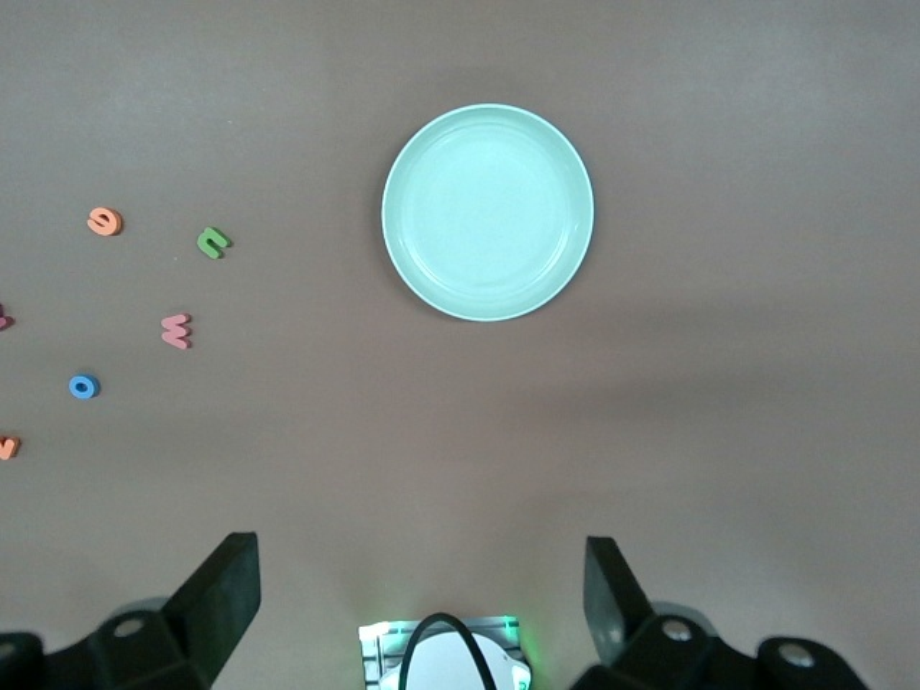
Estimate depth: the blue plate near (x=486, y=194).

20.9 inches

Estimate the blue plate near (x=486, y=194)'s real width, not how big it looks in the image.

7.7 inches

